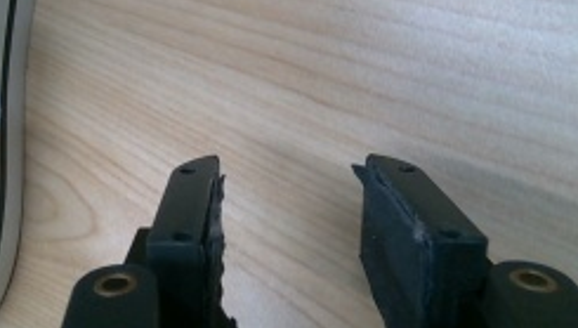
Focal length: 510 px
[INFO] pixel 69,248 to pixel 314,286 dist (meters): 0.07
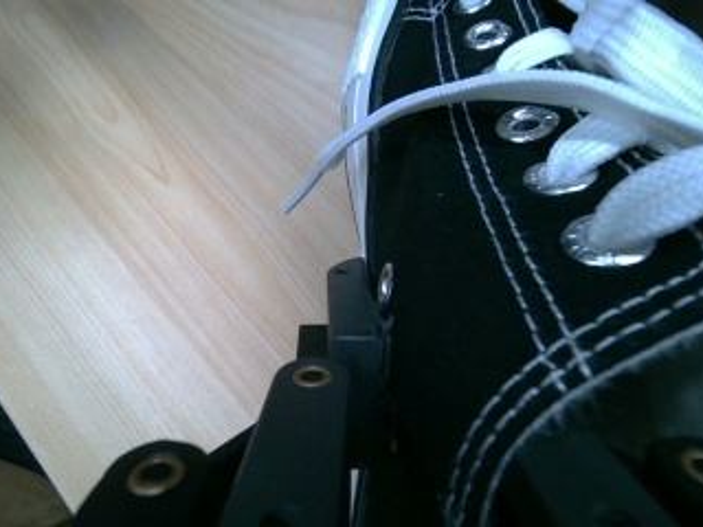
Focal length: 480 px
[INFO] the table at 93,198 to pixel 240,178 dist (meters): 0.08
